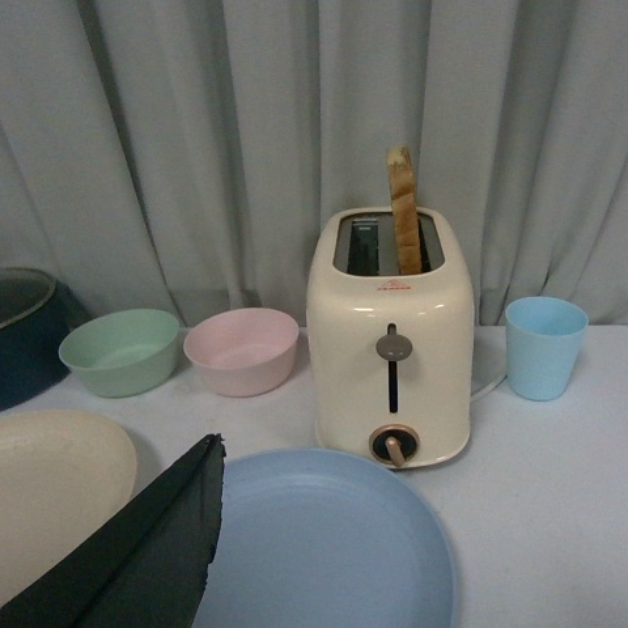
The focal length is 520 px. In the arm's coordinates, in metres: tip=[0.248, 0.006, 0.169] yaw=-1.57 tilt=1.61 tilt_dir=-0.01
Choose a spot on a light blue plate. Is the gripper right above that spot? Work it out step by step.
Light blue plate: pixel (330, 542)
Where the gripper would land: below the picture
Gap right in the picture: about -0.047 m
Gap up in the picture: about 0.181 m
Picture right, in the arm's axes = (cos(yaw), sin(yaw)) = (cos(-1.57), sin(-1.57)) = (0.001, -1.000)
Picture up, in the arm's axes = (-sin(yaw), cos(yaw)) = (1.000, 0.001)
Move = gap right * picture right + gap up * picture up = -0.047 * (0.001, -1.000) + 0.181 * (1.000, 0.001) = (0.181, 0.047) m
Target = tip + move = (0.248, 0.006) + (0.181, 0.047) = (0.429, 0.053) m
Length of the move = sqrt(0.181^2 + 0.047^2) = 0.187 m
Lined up (within 0.02 m)? 0.187 >= 0.02, so no
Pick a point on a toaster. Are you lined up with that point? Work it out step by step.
Toaster: pixel (391, 334)
Where the gripper would land: below the picture
Gap right in the picture: about 0.002 m
Gap up in the picture: about 0.235 m
Picture right, in the arm's axes = (cos(yaw), sin(yaw)) = (cos(-1.57), sin(-1.57)) = (0.001, -1.000)
Picture up, in the arm's axes = (-sin(yaw), cos(yaw)) = (1.000, 0.001)
Move = gap right * picture right + gap up * picture up = 0.002 * (0.001, -1.000) + 0.235 * (1.000, 0.001) = (0.235, -0.002) m
Target = tip + move = (0.248, 0.006) + (0.235, -0.002) = (0.483, 0.004) m
Length of the move = sqrt(0.235^2 + (-0.002)^2) = 0.235 m
Lined up (within 0.02 m)? 0.235 >= 0.02, so no
